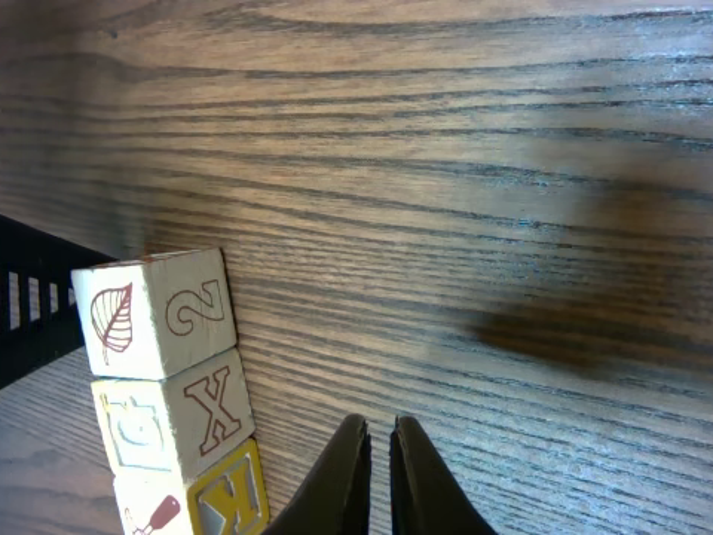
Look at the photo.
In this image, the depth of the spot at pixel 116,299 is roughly 5.0 inches.
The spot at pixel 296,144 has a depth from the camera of 5.0 inches.
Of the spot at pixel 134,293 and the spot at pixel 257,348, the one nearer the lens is the spot at pixel 134,293.
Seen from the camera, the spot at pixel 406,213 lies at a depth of 4.6 inches.
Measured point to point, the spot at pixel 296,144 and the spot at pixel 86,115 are 3.3 inches apart.
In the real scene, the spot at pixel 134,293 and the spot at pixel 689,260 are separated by 4.9 inches, point to point.
